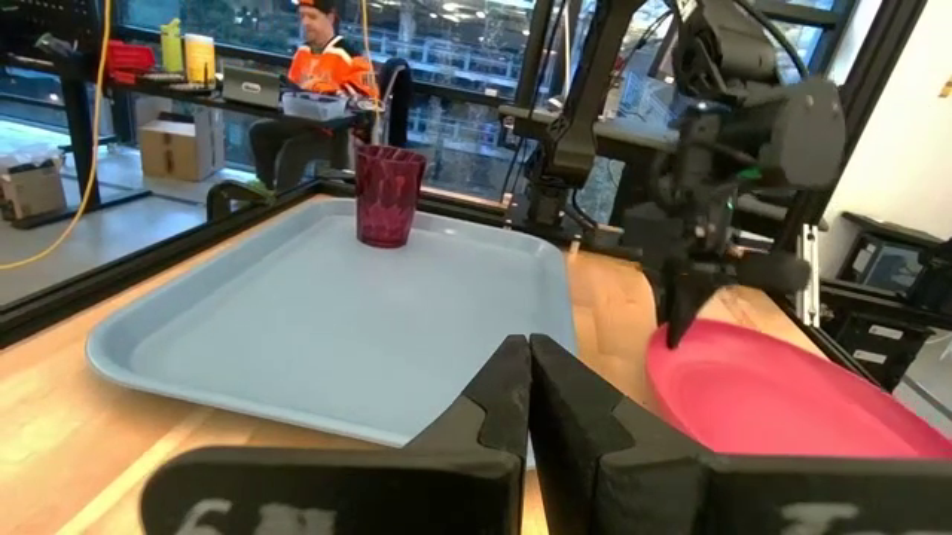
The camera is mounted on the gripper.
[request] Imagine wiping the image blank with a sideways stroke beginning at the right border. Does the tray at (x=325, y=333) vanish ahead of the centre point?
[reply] no
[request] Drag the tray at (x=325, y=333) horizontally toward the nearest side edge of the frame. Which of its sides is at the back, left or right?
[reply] right
